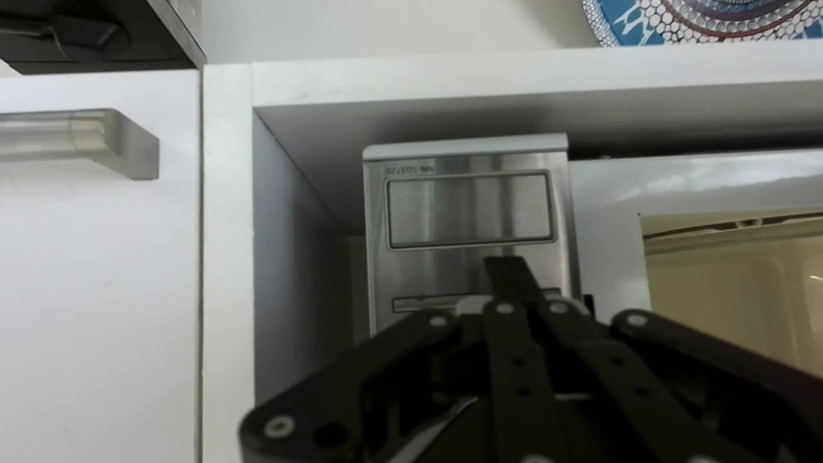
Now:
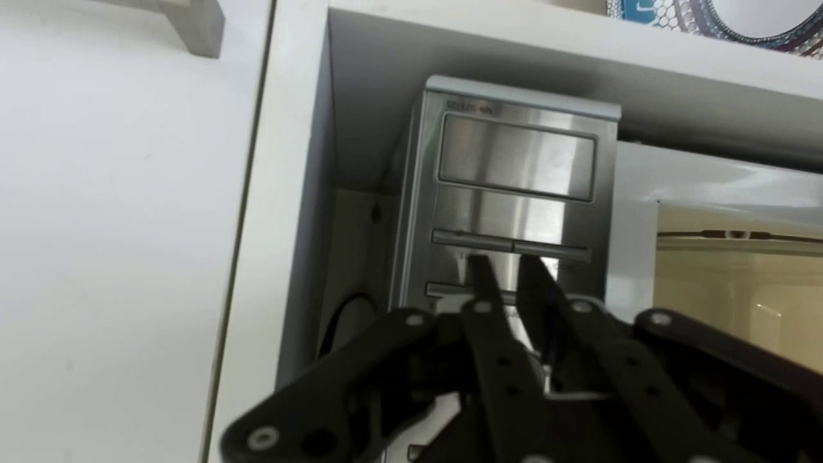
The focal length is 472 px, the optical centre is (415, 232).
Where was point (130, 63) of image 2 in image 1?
[79, 201]
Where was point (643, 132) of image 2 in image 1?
[613, 143]
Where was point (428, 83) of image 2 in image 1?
[364, 155]
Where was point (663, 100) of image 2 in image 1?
[618, 113]
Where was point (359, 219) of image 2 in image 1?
hidden
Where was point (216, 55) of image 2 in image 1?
[155, 176]
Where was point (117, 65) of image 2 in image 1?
[68, 206]
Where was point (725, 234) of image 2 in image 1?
[736, 224]
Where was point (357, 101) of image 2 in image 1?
[323, 169]
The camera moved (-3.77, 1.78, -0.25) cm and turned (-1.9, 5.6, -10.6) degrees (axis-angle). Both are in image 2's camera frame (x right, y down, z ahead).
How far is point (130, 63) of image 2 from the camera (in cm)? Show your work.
Same point in image 1: (79, 201)
Lens distortion: small
With the camera's turn undone = (79, 201) rotated by (1.9, -5.6, 10.6) degrees = (17, 111)
Parallax in x = 17 - 130 = -113 px
Pixels from centre = 17 - 415 = -398 px
Depth = (focal length · move right - pixels from centre · move ahead) / parallax = (472 · (-3.77) - (-398) · (-0.25)) / (-113) = (-1779.44 - 99.5) / (-113) = -1878.94 / (-113) = 16.6 cm
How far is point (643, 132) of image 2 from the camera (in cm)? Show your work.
Same point in image 1: (613, 143)
Lens distortion: small
With the camera's turn undone = (613, 143) rotated by (1.9, -5.6, 10.6) degrees = (576, 163)
Parallax in x = 576 - 643 = -67 px
Pixels from centre = 576 - 415 = 161 px
Depth = (focal length · move right - pixels from centre · move ahead) / parallax = (472 · (-3.77) - 161 · (-0.25)) / (-67) = (-1779.44 - (-40.25)) / (-67) = -1739.19 / (-67) = 26.0 cm
